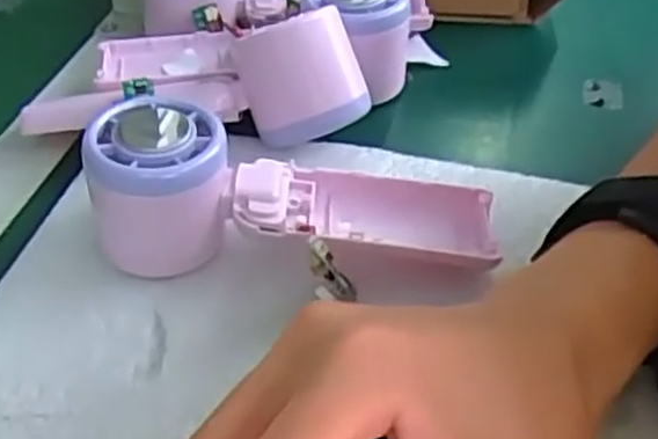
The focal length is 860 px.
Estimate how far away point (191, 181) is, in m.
0.32
